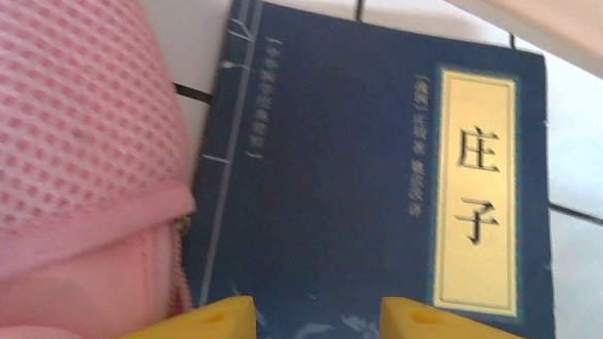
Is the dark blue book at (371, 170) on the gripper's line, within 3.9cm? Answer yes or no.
yes
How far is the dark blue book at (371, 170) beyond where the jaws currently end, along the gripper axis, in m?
0.064m
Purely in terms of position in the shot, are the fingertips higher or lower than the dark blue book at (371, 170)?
lower
